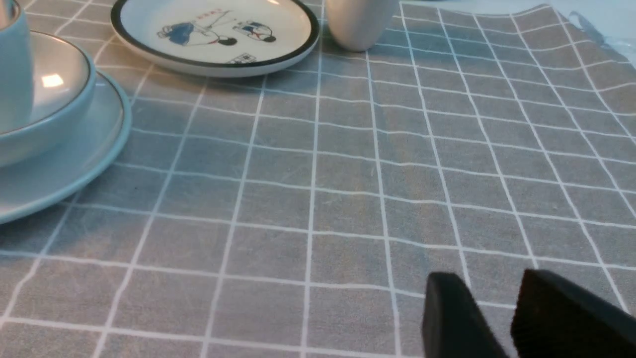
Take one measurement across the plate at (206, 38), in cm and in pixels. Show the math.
True size ≈ 17.2 cm
Edges: (119, 38), (317, 38)
Apparent size = 317 − 119 = 198 px
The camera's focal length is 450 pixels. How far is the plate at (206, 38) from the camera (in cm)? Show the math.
Depth = focal length × true size / apparent size = 450 × 17.2 / 198 = 39.1 cm
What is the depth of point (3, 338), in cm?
21.1
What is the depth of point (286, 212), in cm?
29.5
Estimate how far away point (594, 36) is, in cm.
55.0
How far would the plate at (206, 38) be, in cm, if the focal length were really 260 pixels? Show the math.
Depth = focal length × true size / apparent size = 260 × 17.2 / 198 = 22.6 cm
